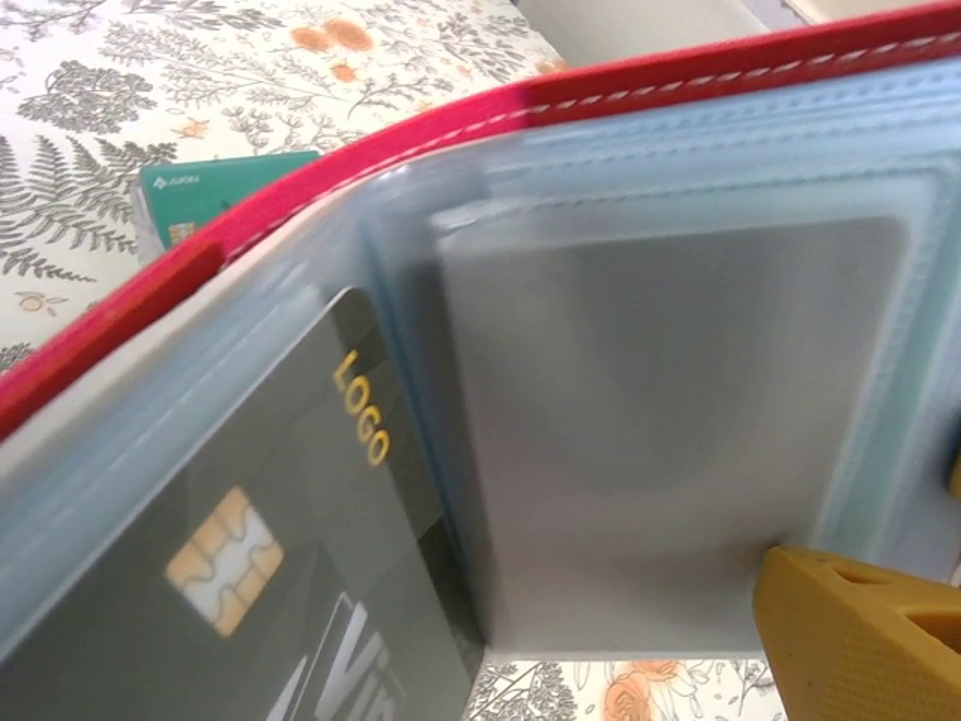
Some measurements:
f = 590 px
Q: Would the hand remain short of the teal credit card at (182, 196) following a 9 centimetres forward move along its axis? Reply YES or NO.
A: YES
Q: What's the end-effector-frame vertical offset between the gripper's line and the teal credit card at (182, 196) in cm?
A: Up 2.8 centimetres
Q: Relative to the TCP, is the teal credit card at (182, 196) off to the right? Reply YES or NO.
A: NO
